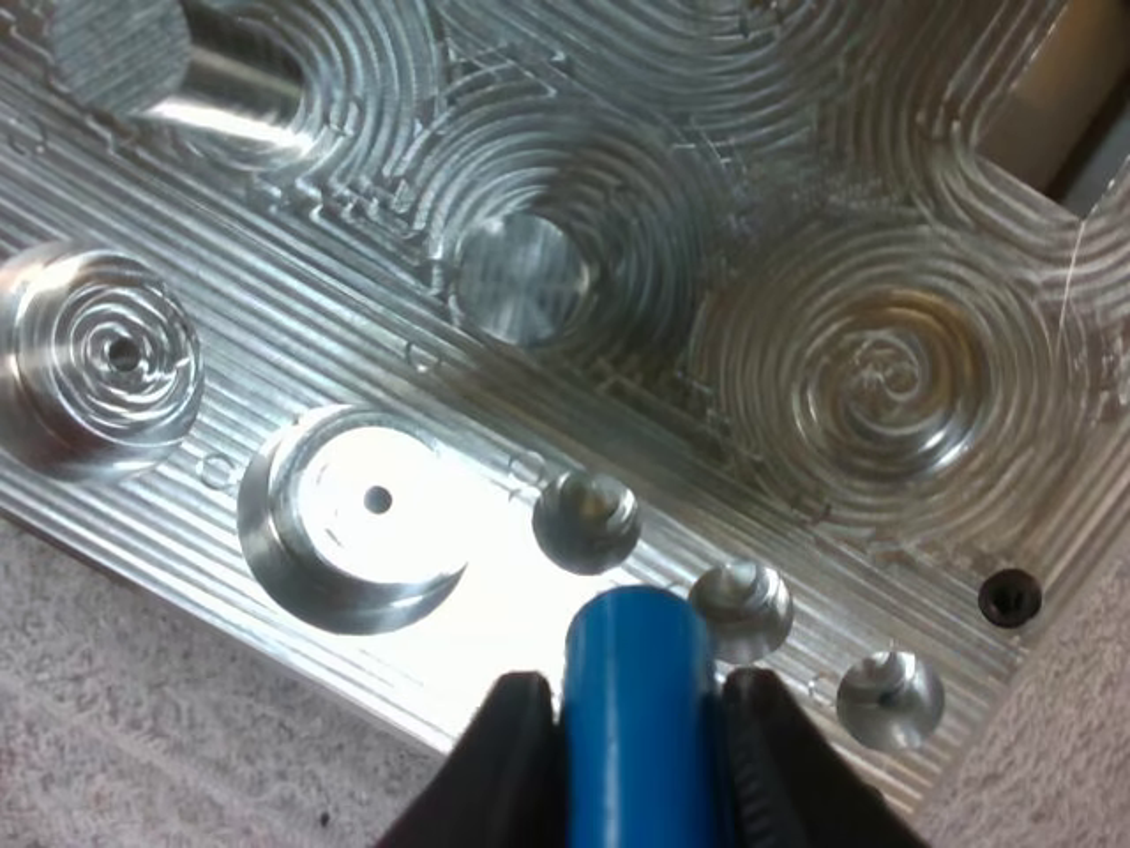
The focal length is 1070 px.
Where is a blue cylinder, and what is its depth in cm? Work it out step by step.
Position in the image: (641, 716)
Endpoints: (564, 723), (719, 714)
Size in the image = √((719 − 564)² + (723 − 714)²) = 155 px
Actual size ≈ 1.4 cm
Depth = focal length × actual size / size in the image = 1070 × 1.4 / 155 = 9.7 cm
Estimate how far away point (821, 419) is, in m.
0.18
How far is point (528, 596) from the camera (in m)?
0.19
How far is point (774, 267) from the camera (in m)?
0.17
